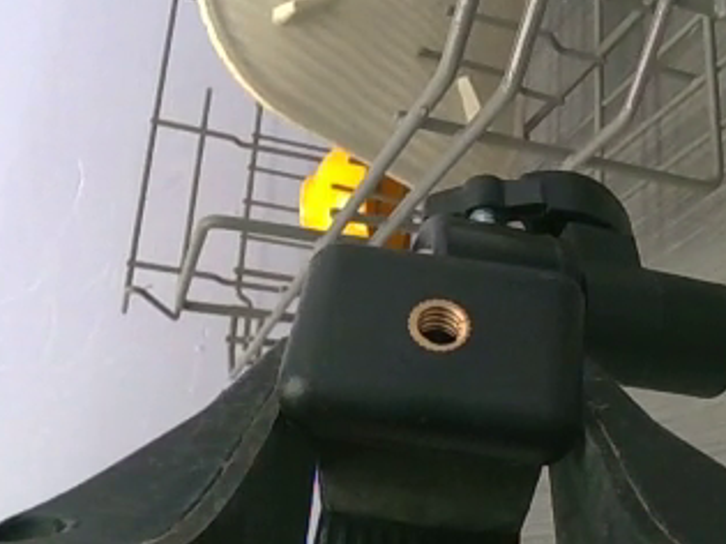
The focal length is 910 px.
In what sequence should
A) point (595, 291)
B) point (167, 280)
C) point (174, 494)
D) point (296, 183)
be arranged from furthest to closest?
point (296, 183), point (167, 280), point (595, 291), point (174, 494)

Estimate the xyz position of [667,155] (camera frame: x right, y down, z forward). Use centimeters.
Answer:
(14.4, -5.5, 41.5)

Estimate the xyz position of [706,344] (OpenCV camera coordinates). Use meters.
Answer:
(0.060, 0.013, 0.153)

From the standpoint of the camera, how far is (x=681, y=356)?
0.15m

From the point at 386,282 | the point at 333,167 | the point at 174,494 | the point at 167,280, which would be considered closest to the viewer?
the point at 174,494

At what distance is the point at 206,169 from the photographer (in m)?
0.82

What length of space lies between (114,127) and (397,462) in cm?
73.6

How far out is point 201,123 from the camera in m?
0.83

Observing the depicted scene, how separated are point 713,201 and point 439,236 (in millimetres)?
268

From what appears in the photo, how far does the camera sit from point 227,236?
81.2 cm

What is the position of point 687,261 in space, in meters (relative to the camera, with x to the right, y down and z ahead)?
(0.144, -0.005, 0.388)

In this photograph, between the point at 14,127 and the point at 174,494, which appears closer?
the point at 174,494

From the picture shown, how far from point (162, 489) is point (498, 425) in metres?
0.04

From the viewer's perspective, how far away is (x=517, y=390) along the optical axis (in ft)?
0.34

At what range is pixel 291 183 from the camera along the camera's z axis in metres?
0.84

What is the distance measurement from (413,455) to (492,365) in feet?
0.05

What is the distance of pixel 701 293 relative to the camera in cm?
15.6

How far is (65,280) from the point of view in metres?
0.76

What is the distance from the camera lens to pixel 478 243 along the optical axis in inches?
5.76

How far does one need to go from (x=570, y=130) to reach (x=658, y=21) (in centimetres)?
24.9

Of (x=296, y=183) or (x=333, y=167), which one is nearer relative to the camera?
(x=333, y=167)

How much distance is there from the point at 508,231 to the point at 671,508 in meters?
0.07

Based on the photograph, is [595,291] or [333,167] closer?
[595,291]
